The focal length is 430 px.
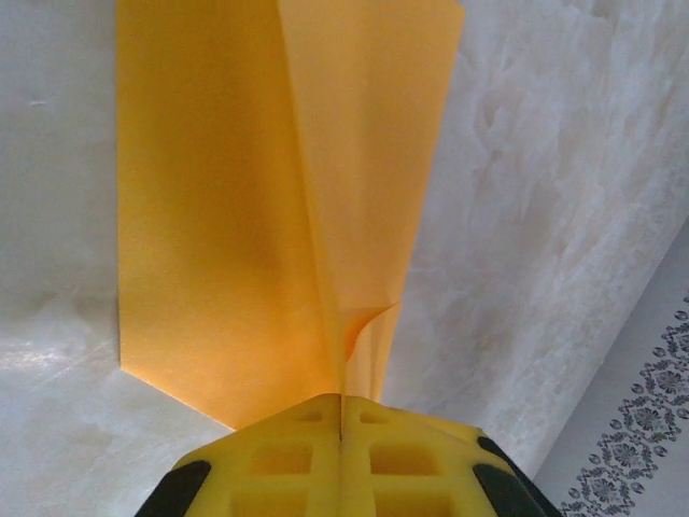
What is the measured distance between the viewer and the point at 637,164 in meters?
0.308

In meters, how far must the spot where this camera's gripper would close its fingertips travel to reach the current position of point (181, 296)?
0.048

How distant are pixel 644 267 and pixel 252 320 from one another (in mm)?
531

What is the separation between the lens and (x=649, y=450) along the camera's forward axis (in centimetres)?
56.4

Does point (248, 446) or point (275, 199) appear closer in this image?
point (248, 446)

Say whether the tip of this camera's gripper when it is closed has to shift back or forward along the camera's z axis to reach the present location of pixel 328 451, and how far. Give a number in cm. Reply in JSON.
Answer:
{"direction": "back", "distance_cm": 2.7}

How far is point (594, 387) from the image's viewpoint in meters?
0.614

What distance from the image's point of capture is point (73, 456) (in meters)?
0.103

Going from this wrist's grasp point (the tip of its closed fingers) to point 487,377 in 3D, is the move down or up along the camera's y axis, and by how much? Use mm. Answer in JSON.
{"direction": "down", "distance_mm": 42}

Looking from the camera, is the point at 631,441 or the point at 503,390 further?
the point at 631,441

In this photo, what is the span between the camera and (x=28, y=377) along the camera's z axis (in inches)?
3.47

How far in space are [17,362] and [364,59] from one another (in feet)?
0.350

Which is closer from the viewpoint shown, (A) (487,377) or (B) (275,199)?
(B) (275,199)

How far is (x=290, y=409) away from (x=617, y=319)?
1.805 feet

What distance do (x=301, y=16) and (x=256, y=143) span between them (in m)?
0.030

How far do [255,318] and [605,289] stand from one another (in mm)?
399

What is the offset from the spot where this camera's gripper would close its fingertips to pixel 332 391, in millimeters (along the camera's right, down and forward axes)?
(-3, 13, 61)

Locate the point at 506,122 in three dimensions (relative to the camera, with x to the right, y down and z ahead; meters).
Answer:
(0.068, -0.056, 0.169)

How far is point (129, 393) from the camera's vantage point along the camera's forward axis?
0.106 meters

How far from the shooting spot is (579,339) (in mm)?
418

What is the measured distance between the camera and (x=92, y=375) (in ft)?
0.320

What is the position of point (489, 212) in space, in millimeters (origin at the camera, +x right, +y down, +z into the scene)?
(68, -22, 189)

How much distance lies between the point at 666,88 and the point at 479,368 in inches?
8.90

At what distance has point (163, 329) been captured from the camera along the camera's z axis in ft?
0.340

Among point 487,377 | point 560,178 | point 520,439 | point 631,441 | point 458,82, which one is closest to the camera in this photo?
point 458,82

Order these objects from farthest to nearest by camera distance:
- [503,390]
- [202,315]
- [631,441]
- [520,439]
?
[631,441]
[520,439]
[503,390]
[202,315]

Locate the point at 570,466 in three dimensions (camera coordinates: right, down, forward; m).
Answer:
(0.340, 0.299, 0.612)
